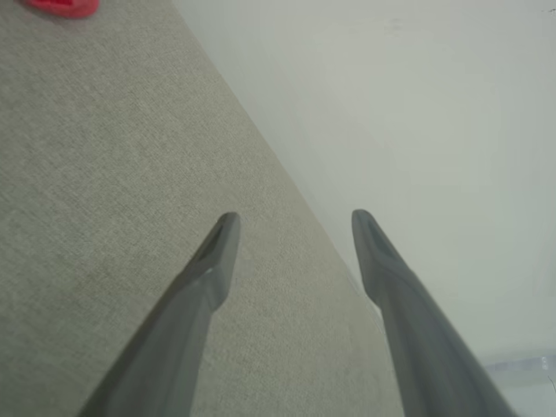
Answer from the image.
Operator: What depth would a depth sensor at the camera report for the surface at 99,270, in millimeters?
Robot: Looks like 173 millimeters.
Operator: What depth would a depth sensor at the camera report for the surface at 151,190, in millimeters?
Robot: Looks like 217 millimeters.
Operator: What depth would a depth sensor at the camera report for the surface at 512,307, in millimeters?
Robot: Looks like 846 millimeters.
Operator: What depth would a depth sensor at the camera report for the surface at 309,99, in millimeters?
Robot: Looks like 586 millimeters.
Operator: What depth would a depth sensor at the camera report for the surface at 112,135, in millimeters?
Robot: Looks like 205 millimeters.
